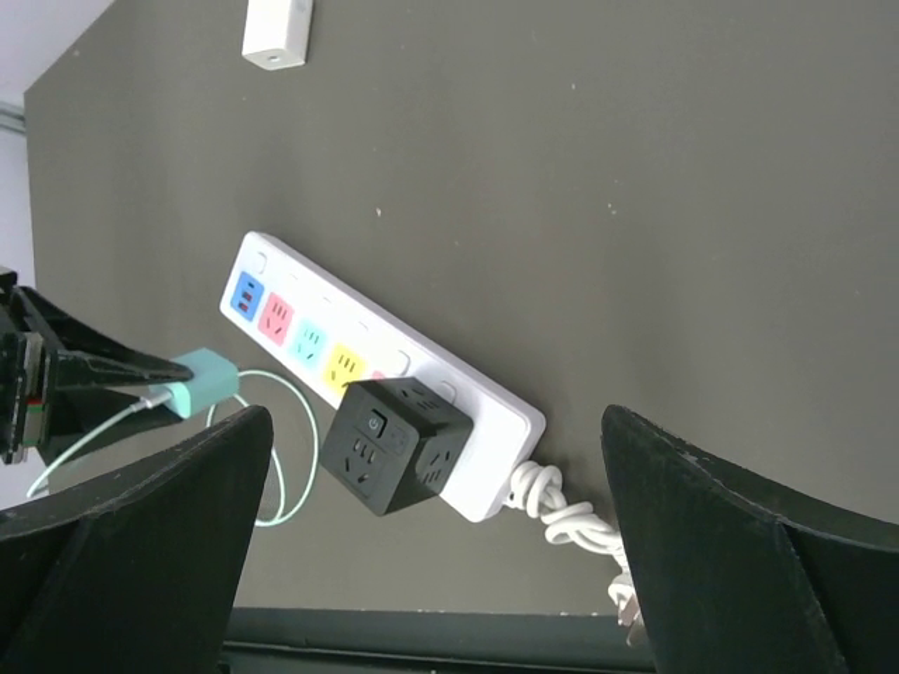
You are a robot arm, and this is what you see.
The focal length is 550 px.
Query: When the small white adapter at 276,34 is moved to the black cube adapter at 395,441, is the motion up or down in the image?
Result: down
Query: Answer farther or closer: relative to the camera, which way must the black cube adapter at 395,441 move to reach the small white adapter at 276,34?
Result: farther
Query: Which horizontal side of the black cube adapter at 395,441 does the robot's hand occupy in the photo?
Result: right
